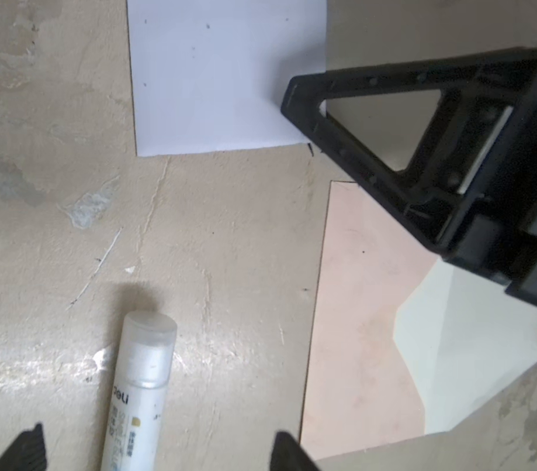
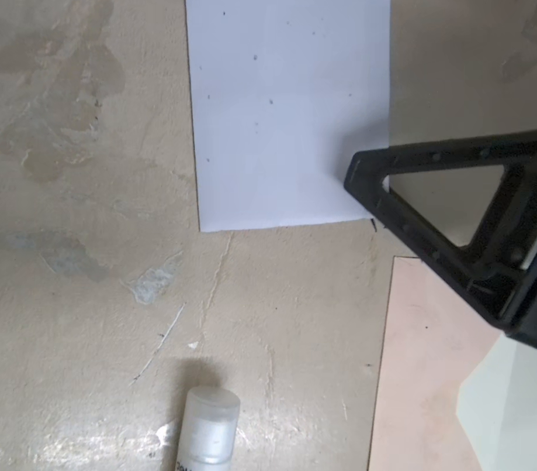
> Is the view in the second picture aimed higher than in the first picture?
yes
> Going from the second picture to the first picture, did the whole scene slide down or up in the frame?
up
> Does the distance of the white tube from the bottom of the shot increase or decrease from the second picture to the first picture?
increase
